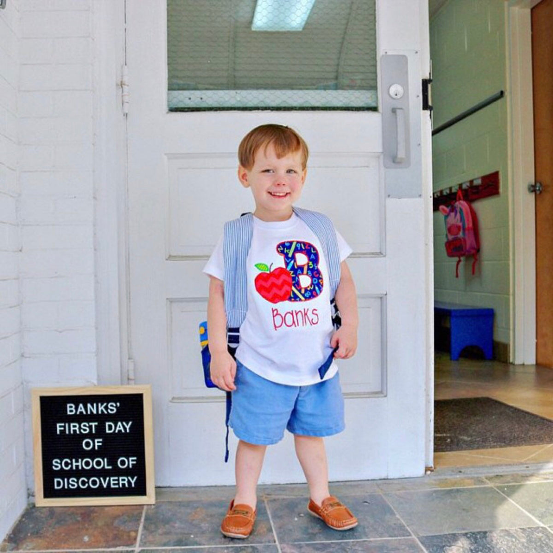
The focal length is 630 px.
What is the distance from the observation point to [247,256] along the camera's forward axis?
1.62 meters

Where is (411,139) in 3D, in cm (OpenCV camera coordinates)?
(42, -43, 199)

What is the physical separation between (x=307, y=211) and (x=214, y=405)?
2.24 feet

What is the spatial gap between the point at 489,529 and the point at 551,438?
93 cm

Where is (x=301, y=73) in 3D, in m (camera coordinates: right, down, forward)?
(0.08, -0.64, 2.01)

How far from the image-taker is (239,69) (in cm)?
199

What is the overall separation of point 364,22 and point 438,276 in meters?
3.74

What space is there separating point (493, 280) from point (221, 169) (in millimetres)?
3001

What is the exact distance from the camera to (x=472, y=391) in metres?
3.31

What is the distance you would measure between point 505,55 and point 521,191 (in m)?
0.89

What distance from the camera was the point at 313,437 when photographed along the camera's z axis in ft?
5.65

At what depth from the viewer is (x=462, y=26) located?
483 centimetres

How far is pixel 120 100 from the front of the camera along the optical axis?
1.92m

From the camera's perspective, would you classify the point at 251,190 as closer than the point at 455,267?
Yes

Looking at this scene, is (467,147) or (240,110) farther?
(467,147)

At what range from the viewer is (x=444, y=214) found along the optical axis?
498cm

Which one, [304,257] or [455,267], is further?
[455,267]

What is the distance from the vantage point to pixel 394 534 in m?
1.63

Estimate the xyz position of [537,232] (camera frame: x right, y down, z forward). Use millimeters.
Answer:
(1672, -279, 4055)

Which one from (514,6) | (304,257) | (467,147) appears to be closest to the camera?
(304,257)

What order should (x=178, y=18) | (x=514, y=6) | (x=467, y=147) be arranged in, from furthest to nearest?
1. (x=467, y=147)
2. (x=514, y=6)
3. (x=178, y=18)

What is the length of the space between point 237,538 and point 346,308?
654 mm

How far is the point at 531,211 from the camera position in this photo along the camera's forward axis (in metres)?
4.06
